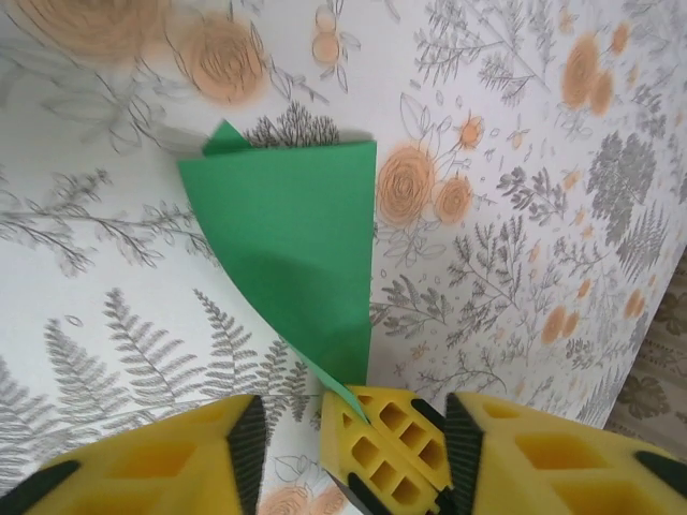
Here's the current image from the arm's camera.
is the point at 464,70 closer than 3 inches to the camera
no
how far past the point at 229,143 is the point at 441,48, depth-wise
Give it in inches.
1.9
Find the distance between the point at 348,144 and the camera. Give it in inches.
7.2
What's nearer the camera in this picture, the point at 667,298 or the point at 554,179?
point at 554,179
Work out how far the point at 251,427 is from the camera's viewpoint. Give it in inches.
3.3
